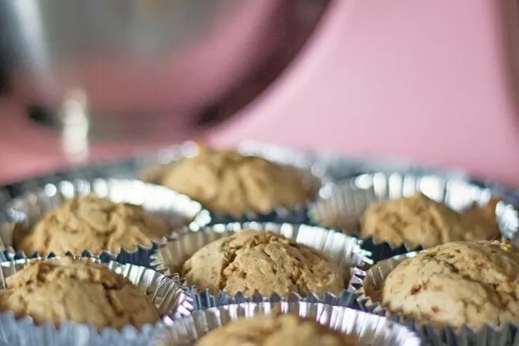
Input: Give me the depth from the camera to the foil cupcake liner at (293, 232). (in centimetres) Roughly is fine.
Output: 42
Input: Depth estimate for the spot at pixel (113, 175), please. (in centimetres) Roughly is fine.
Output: 48
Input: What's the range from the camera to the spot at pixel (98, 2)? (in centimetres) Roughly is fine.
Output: 45
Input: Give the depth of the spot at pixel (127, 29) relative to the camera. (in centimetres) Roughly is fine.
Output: 46
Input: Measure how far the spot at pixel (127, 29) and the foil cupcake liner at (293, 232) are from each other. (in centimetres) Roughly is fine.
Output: 10
